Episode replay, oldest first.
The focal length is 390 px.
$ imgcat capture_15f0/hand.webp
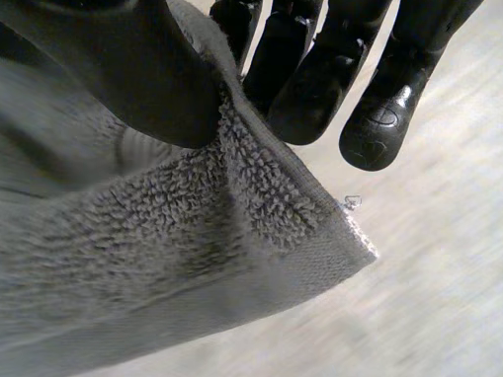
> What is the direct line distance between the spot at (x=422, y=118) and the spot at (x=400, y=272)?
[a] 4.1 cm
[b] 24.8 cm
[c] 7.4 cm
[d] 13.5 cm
b
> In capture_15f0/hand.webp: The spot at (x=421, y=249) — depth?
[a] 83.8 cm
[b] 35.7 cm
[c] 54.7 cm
c
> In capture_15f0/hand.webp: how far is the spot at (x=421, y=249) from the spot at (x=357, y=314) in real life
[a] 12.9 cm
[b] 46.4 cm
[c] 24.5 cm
a
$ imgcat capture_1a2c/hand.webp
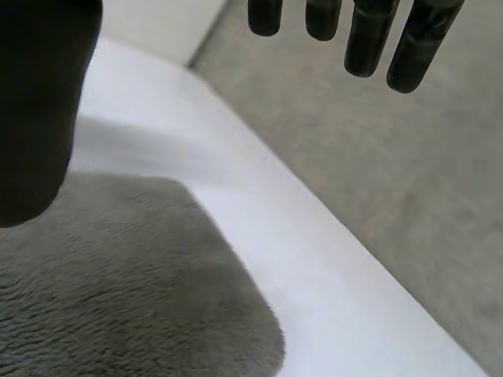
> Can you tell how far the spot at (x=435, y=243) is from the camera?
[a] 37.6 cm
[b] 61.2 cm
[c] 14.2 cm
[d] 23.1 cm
b
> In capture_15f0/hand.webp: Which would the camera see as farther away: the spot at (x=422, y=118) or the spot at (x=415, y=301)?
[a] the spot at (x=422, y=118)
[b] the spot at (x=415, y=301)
a
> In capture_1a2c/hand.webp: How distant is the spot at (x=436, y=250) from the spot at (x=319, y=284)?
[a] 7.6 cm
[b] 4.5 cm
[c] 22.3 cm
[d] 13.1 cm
c
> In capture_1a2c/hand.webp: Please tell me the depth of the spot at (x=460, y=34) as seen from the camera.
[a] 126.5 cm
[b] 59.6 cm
b
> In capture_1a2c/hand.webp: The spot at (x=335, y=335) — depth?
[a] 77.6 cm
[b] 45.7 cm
b
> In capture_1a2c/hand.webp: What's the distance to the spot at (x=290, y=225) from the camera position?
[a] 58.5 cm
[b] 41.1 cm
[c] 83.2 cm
a
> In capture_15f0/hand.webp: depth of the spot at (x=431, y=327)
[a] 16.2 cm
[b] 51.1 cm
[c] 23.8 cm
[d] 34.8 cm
b
